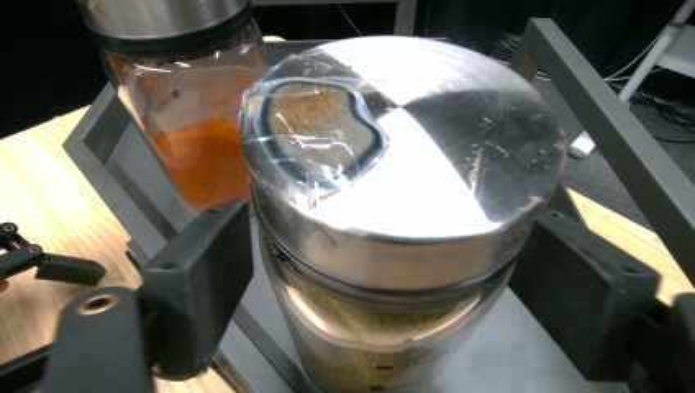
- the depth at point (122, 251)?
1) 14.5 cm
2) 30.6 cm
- 2
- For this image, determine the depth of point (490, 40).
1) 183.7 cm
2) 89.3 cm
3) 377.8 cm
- 1
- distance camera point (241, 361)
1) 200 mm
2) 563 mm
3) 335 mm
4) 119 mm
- 4
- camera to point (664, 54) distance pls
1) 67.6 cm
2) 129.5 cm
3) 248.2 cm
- 2
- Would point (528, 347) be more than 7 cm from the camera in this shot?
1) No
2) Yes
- 2
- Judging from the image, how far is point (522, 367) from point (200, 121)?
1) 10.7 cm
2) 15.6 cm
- 2
